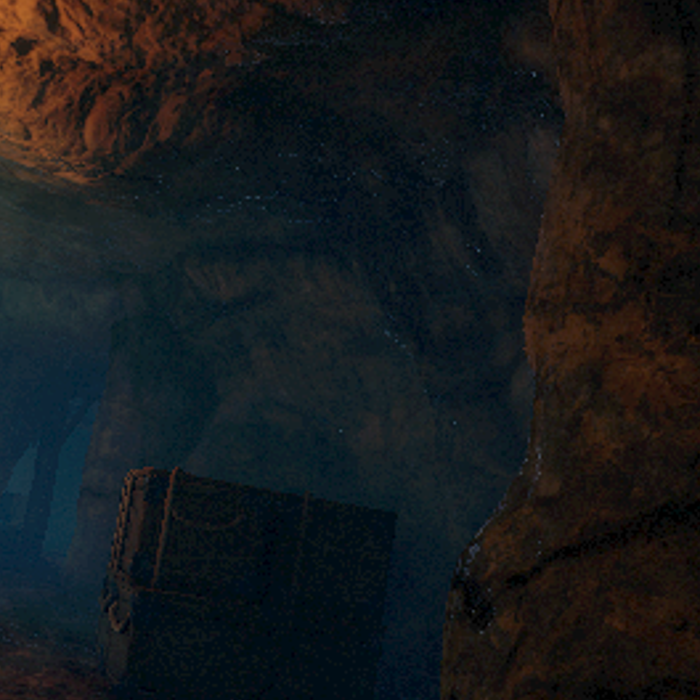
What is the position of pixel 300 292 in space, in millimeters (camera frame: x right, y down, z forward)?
(-711, -725, 11310)

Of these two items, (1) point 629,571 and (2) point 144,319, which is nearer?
(1) point 629,571

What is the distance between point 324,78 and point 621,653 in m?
5.92

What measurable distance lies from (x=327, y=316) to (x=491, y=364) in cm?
247

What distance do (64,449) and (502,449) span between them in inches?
721

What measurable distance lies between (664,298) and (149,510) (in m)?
4.38

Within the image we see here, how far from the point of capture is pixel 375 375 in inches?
461

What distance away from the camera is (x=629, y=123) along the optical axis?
3.24 meters

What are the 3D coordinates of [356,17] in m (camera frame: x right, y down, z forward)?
(-0.01, -2.23, 6.06)

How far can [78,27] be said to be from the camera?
595 centimetres

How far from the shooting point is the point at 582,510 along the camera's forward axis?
2.73 metres

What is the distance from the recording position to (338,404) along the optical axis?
1209cm

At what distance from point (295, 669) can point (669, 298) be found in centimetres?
459

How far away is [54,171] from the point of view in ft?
27.0

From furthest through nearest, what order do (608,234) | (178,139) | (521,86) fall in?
1. (178,139)
2. (521,86)
3. (608,234)

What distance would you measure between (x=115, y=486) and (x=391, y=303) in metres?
5.58

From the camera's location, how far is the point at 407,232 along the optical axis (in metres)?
9.82

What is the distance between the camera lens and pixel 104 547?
1265 cm

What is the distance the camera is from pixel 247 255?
11390 mm

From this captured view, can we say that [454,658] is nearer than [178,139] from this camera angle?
Yes

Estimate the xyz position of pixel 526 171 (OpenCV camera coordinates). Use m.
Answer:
(1.44, -1.52, 7.90)

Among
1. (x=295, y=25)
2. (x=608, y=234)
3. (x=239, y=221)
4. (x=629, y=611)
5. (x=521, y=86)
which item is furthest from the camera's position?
(x=239, y=221)

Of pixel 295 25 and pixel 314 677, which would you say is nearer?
pixel 295 25
